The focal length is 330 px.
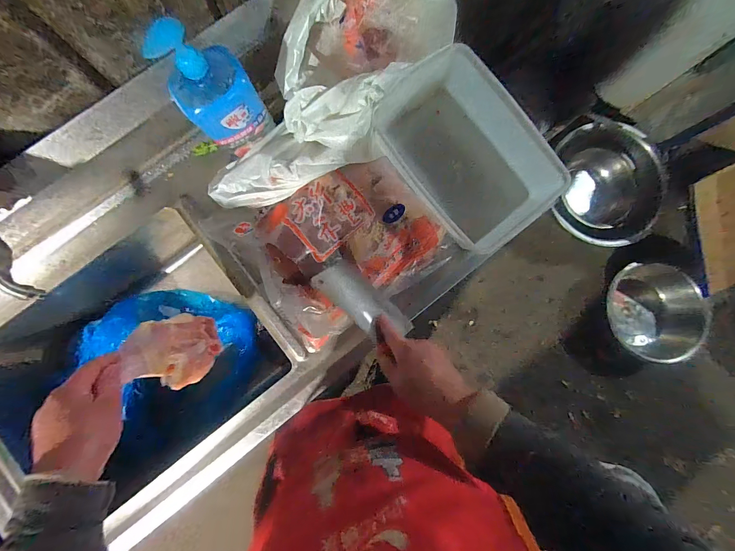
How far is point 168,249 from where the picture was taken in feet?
2.816

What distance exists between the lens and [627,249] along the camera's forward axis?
5.391 feet

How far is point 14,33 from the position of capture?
1.453 ft

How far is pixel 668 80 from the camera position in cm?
128.2

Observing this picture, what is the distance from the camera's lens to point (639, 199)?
1.439 metres

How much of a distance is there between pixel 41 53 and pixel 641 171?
1906 mm

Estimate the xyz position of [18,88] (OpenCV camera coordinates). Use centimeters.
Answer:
(-52.0, -27.8, 48.9)

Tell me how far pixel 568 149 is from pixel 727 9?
55.1 cm

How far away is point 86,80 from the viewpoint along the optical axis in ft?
1.764

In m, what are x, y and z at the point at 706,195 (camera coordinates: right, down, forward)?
(1.331, -0.314, 1.283)

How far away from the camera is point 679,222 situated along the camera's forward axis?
1426 millimetres

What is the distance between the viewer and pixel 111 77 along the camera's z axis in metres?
0.560

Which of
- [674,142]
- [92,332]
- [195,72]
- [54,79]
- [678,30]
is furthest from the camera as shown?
[674,142]

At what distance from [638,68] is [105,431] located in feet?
6.376

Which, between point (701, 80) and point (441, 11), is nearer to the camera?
point (441, 11)

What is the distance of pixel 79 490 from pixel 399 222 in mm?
549

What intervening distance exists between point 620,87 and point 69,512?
2003 mm

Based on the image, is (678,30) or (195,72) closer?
(195,72)

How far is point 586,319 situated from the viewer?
1556 millimetres

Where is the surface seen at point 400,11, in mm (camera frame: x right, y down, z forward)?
(56, -445, 552)

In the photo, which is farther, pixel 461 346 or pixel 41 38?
pixel 461 346

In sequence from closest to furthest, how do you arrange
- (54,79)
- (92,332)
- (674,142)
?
(54,79) → (92,332) → (674,142)

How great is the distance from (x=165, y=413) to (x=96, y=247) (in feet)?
1.424
